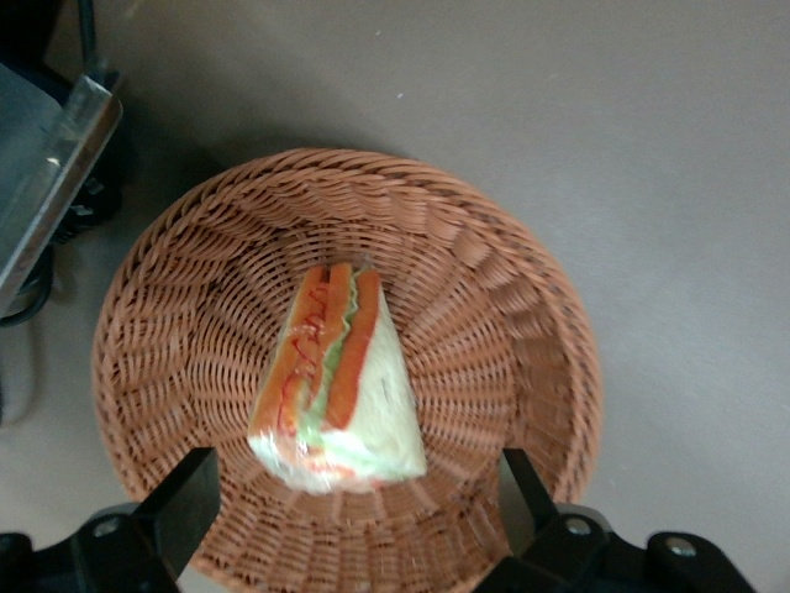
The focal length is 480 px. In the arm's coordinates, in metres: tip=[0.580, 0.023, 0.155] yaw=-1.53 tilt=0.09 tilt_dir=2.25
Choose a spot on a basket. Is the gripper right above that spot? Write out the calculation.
Basket: at (519, 321)
Where the gripper would land: (381, 383)
Gap right in the picture ≈ 0.076 m
Gap up in the picture ≈ 0.013 m
Picture right, in the arm's axes = (cos(yaw), sin(yaw)) = (cos(-1.53), sin(-1.53)) = (0.041, -0.999)
Picture up, in the arm's axes = (-sin(yaw), cos(yaw)) = (0.999, 0.041)
Move = gap right × picture right + gap up × picture up = 0.076 × (0.041, -0.999) + 0.013 × (0.999, 0.041) = (0.016, -0.075) m
Goal = tip + move = (0.580, 0.023) + (0.016, -0.075) = (0.596, -0.052) m
Distance to move = √(0.016² + (-0.075)²) = 0.077 m
Lined up (within 0.02 m)? 0.077 ≥ 0.02, so no
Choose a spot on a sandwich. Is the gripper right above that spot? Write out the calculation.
Sandwich: at (340, 382)
Where the gripper would land: (381, 383)
Gap right in the picture ≈ -0.016 m
Gap up in the picture ≈ 0.008 m
Picture right, in the arm's axes = (cos(yaw), sin(yaw)) = (cos(-1.53), sin(-1.53)) = (0.041, -0.999)
Picture up, in the arm's axes = (-sin(yaw), cos(yaw)) = (0.999, 0.041)
Move = gap right × picture right + gap up × picture up = -0.016 × (0.041, -0.999) + 0.008 × (0.999, 0.041) = (0.007, 0.016) m
Goal = tip + move = (0.580, 0.023) + (0.007, 0.016) = (0.587, 0.039) m
Distance to move = √(0.007² + 0.016²) = 0.017 m
Lined up (within 0.02 m)? 0.017 < 0.02, so yes
